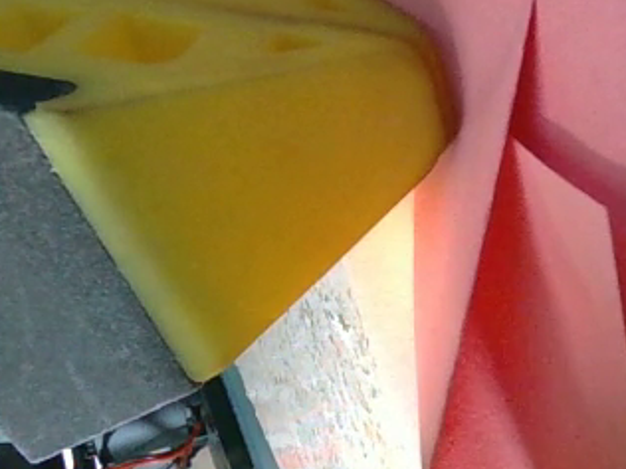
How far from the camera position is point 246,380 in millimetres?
320

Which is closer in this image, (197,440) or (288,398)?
(288,398)

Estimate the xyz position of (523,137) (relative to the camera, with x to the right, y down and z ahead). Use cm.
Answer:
(2.0, -0.9, 7.3)

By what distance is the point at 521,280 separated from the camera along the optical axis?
79mm

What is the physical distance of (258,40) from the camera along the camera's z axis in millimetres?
79

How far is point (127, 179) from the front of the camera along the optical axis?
7.2cm

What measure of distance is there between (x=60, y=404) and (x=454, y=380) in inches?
1.86

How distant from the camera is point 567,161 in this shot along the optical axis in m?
0.07

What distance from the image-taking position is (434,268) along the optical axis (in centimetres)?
9.5

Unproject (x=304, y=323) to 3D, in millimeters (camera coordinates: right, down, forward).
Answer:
(-2, 22, 195)

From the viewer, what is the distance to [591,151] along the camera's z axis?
6.4 centimetres

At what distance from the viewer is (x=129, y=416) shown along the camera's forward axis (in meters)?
0.09

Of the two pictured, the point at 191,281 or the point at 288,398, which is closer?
the point at 191,281

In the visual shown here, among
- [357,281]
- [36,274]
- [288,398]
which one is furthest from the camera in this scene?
[288,398]

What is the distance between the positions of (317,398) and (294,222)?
0.412ft

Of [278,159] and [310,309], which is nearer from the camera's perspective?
[278,159]

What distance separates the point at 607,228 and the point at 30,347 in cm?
6.2

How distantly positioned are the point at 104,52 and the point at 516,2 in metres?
0.04

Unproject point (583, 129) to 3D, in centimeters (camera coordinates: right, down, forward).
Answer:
(2.3, -0.9, 6.5)

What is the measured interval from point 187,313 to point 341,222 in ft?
0.06

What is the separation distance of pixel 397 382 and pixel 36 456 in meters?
0.06

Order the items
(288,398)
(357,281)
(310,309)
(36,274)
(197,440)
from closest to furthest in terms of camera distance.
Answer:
(36,274) → (357,281) → (310,309) → (288,398) → (197,440)

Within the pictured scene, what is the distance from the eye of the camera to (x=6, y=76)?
0.239 feet
